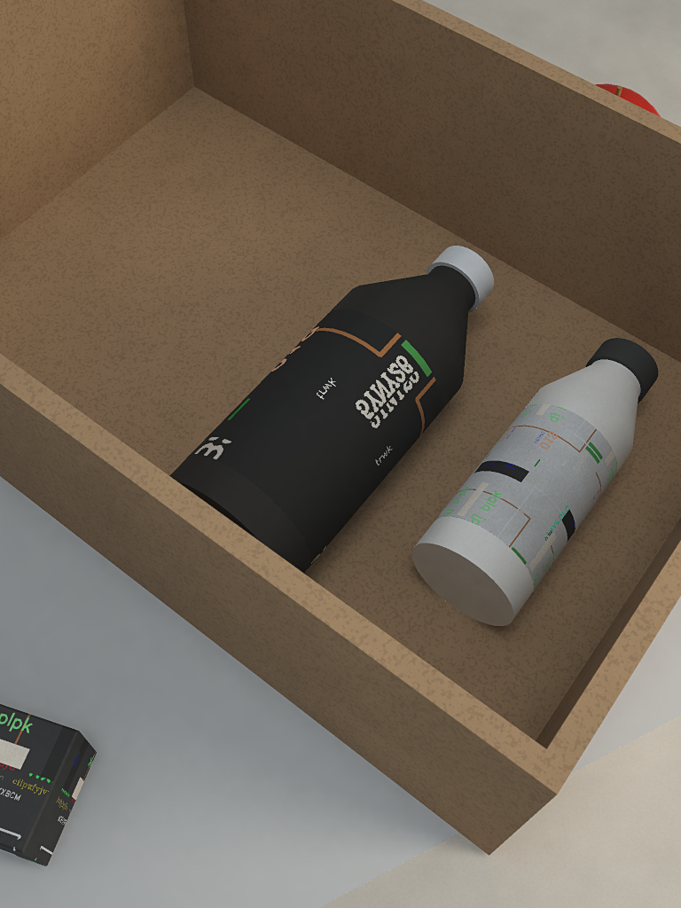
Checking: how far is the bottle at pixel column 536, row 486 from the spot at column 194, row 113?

32 centimetres

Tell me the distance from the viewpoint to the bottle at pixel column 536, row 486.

39 centimetres

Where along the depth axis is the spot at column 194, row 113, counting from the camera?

57 centimetres

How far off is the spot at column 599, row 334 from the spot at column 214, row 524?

27 centimetres

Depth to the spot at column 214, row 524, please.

31 centimetres

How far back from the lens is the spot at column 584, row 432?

41 centimetres

